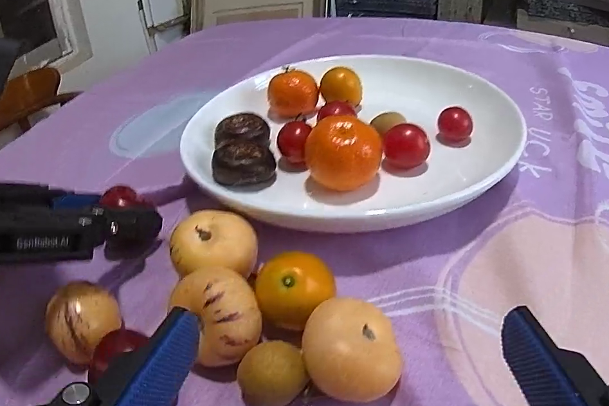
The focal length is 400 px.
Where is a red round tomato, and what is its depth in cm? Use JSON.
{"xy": [292, 136], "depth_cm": 26.6}
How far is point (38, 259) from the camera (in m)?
0.132
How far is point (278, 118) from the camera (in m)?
0.344
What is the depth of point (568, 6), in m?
1.050
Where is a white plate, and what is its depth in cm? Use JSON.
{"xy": [417, 89], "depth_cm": 35.7}
